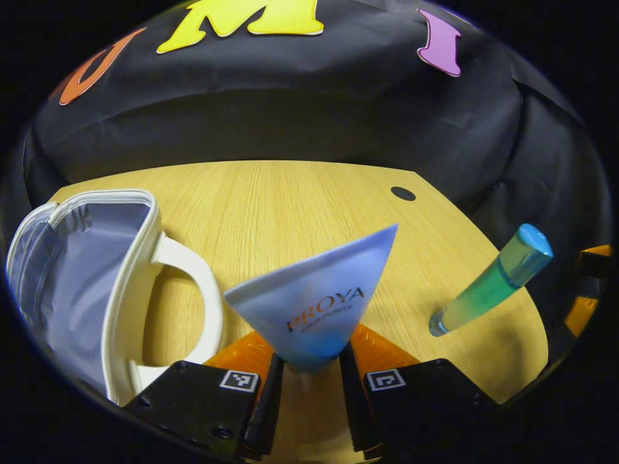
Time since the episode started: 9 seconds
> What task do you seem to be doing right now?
I seem to be picking up or moving a cosmetic tube with my gripper.
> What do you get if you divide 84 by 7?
Dividing 84 by 7 gives 12.
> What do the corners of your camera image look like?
The corners are black because of the rounded, fisheye-style view.
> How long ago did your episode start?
9 seconds ago.
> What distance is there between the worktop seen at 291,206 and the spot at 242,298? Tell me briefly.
Estimated: 24.2cm.
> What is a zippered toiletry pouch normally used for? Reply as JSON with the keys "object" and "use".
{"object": "zippered toiletry pouch", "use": "storing and carrying toiletries or cosmetics"}
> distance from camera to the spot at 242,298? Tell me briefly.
I'd say 6.3cm.
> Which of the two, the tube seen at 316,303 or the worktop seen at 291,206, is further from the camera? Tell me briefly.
the worktop
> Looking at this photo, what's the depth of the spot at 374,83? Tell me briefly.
31.0cm or so.
